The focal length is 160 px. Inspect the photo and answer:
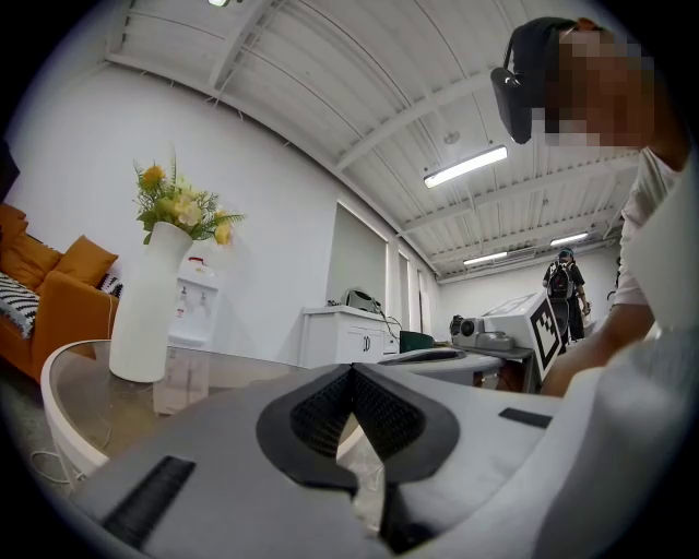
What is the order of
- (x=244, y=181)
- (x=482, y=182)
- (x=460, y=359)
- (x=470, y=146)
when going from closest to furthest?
(x=460, y=359) < (x=244, y=181) < (x=470, y=146) < (x=482, y=182)

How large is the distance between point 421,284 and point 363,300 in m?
3.22

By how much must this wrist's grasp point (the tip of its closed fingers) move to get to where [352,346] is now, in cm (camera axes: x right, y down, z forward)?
(0.7, 48.0, 114.7)

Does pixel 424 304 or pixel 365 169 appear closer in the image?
pixel 365 169

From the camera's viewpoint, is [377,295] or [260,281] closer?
[260,281]

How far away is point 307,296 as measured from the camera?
5.308 ft

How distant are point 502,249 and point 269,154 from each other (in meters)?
5.54

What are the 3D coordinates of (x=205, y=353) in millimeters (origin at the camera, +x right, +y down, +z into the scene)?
(-499, 255, 433)

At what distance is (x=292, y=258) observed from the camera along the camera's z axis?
5.163ft

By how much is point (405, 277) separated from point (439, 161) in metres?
2.48

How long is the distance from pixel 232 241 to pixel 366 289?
75.66 inches

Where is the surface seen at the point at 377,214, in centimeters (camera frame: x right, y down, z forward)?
(53.4, -129.2, 310.0)

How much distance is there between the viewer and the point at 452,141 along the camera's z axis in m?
1.37

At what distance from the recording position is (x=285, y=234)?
156.2 centimetres

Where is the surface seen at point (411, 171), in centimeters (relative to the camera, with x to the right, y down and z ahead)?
(95.9, -170.5, 224.0)

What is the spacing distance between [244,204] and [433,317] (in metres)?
4.94

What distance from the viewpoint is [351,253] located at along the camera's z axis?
2415 mm

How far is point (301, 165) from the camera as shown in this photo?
1.89 metres

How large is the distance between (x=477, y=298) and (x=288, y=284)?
5.40 m

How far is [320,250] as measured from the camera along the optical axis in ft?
6.13

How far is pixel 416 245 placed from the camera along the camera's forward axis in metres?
3.88

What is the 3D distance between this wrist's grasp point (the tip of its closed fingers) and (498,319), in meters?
0.14

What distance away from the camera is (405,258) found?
3934 millimetres

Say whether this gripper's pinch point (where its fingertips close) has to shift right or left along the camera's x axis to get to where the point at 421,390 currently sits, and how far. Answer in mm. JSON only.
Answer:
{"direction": "right", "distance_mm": 24}

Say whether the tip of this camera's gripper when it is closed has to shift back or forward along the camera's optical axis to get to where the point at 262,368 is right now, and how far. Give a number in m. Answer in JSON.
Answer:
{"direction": "forward", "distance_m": 0.345}

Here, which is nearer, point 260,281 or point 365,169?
point 260,281

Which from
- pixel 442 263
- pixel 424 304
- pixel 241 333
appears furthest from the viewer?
pixel 442 263
